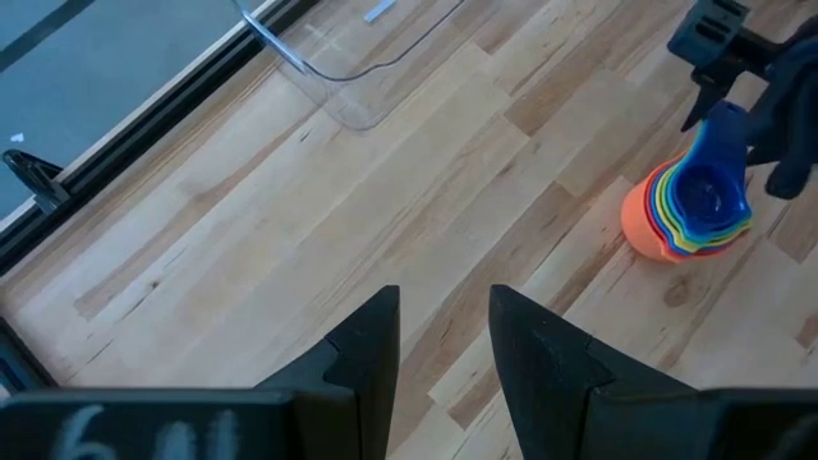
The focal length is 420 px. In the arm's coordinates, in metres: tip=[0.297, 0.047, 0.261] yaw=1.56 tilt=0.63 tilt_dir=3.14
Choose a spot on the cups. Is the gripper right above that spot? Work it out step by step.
Cups: pixel (684, 210)
Going straight down, the gripper lands at: (425, 338)
Offset right in the picture ≈ 0.203 m
Offset up in the picture ≈ 0.095 m
Picture right, in the arm's axes = (cos(yaw), sin(yaw)) = (cos(1.56), sin(1.56)) = (0.011, 1.000)
Picture up, in the arm's axes = (-sin(yaw), cos(yaw)) = (-1.000, 0.011)
Move = offset right × picture right + offset up × picture up = 0.203 × (0.011, 1.000) + 0.095 × (-1.000, 0.011) = (-0.093, 0.204) m
Goal = tip + move = (0.297, 0.047) + (-0.093, 0.204) = (0.204, 0.251) m
Distance to move = √((-0.093)² + 0.204²) = 0.224 m
Lined up (within 0.02 m)? 0.224 ≥ 0.02, so no
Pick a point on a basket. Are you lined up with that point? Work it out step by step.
Basket: pixel (345, 51)
Going straight down, the gripper lands at: (425, 338)
Offset right in the picture ≈ -0.083 m
Offset up in the picture ≈ 0.295 m
Picture right, in the arm's axes = (cos(yaw), sin(yaw)) = (cos(1.56), sin(1.56)) = (0.011, 1.000)
Picture up, in the arm's axes = (-sin(yaw), cos(yaw)) = (-1.000, 0.011)
Move = offset right × picture right + offset up × picture up = -0.083 × (0.011, 1.000) + 0.295 × (-1.000, 0.011) = (-0.296, -0.080) m
Goal = tip + move = (0.297, 0.047) + (-0.296, -0.080) = (0.001, -0.033) m
Distance to move = √((-0.296)² + (-0.080)²) = 0.307 m
Lined up (within 0.02 m)? 0.307 ≥ 0.02, so no
